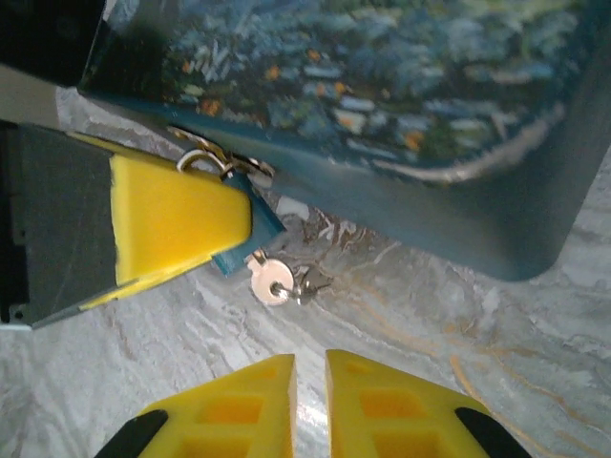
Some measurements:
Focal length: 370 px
gripper line-up move for the starry-night box at x=382, y=106: 11 millimetres right, 64 millimetres up
gripper line-up move for the thin silvery shackle at x=205, y=157: 32 millimetres left, 43 millimetres up
gripper line-up move for the padlock at x=263, y=231: 14 millimetres left, 22 millimetres up
fingers to the thin silvery shackle at x=205, y=157 forward along the gripper's pointing direction: 44 millimetres
fingertip plane to the padlock at x=263, y=231: 34 millimetres
